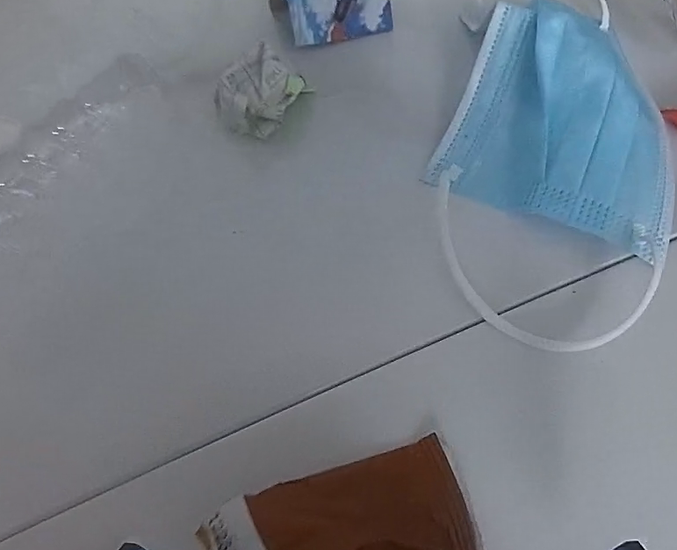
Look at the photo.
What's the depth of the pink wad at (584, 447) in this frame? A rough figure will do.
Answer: I can't see the pink wad here.
What distance separates the table at (293, 311) from the camera? A rough figure will do.
Answer: 165mm
what depth is the surface at (26, 500) at
A rough figure will do.
Answer: 143mm
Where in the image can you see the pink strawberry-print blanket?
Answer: I can't answer that: there isn't a pink strawberry-print blanket in the photo.
